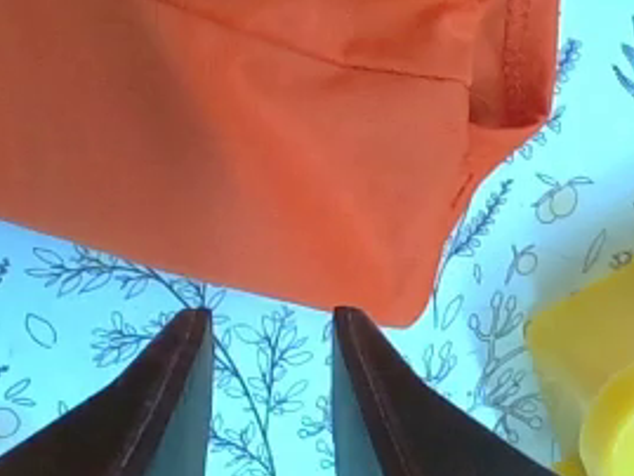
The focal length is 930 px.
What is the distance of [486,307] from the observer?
0.269m

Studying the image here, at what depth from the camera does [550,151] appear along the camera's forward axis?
0.255 metres

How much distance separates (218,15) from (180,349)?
10.4 cm

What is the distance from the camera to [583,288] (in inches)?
10.89

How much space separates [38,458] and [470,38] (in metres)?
0.164

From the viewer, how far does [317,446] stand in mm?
267

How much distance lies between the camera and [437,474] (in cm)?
8.2

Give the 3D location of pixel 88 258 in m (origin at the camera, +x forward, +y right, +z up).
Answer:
(0.220, -0.055, -0.005)

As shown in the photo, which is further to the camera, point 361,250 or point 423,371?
point 423,371

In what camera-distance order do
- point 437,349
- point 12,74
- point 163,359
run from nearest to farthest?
point 163,359, point 12,74, point 437,349

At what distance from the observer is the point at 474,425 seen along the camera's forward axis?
0.097 metres

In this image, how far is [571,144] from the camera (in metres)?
0.256

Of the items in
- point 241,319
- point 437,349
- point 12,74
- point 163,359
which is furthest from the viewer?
point 437,349

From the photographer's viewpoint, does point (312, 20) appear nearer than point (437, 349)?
Yes

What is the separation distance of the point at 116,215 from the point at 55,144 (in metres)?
0.022

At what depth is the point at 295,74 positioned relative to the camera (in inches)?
8.23

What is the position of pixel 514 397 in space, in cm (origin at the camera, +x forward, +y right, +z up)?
(28.7, 6.0, -4.8)

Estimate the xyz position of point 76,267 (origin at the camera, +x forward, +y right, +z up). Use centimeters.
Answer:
(21.9, -5.7, -0.7)

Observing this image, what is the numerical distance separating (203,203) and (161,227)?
12 mm

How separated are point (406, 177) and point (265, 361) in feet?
0.221

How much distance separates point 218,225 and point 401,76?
2.17 inches

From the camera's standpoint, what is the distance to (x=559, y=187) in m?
0.261

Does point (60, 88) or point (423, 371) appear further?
point (423, 371)
